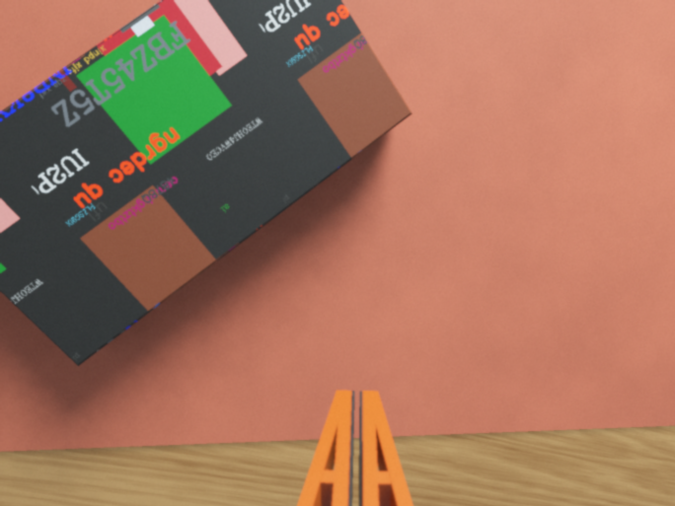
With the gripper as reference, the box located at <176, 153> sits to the left.
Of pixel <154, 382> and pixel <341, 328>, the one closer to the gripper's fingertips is pixel <341, 328>.
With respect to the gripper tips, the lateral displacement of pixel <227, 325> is 5.6 cm to the left.
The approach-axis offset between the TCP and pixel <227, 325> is 8.6 cm.
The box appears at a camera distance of 15.5 cm.
